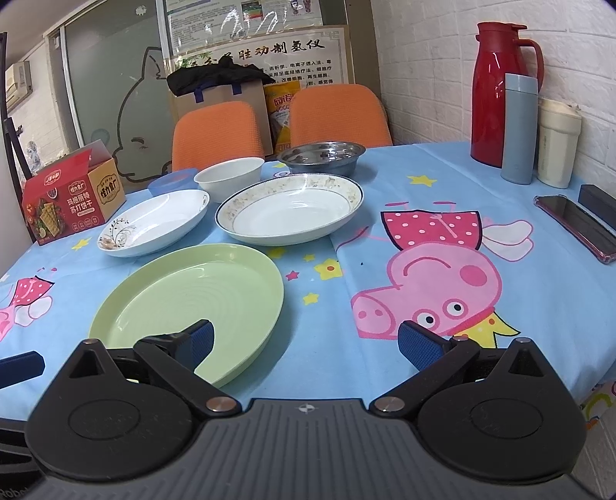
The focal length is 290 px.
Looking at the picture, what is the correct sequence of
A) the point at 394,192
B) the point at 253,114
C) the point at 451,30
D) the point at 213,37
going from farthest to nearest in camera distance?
the point at 213,37
the point at 253,114
the point at 451,30
the point at 394,192

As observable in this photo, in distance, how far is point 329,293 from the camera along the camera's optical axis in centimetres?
23.6

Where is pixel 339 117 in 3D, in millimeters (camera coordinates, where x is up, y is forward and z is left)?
(497, 976, -114)

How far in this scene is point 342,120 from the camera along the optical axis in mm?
978

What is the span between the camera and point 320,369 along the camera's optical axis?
0.18 metres

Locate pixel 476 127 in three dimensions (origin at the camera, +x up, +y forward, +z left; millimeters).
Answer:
(251, 468, -337)

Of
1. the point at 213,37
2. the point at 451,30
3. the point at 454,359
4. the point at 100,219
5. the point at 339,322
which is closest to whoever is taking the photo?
the point at 454,359

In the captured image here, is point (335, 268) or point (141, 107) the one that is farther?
point (141, 107)

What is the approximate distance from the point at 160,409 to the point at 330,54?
1560 millimetres

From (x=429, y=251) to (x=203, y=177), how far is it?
1.214 feet

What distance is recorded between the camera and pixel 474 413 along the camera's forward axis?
1.85 inches

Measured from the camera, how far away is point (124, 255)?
30.4cm

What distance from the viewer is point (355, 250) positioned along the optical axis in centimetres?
28.1

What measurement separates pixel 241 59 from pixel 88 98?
100.7 centimetres

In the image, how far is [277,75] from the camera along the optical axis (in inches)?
49.62

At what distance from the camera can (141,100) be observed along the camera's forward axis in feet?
4.14

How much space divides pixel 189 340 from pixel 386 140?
1.06m

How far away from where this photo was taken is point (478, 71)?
1.338ft

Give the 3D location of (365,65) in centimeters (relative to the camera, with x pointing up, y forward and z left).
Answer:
(97.0, 124.6, -29.4)

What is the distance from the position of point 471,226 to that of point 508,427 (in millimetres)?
299

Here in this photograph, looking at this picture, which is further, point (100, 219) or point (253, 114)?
point (253, 114)

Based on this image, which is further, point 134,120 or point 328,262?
point 134,120

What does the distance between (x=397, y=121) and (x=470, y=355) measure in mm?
1359
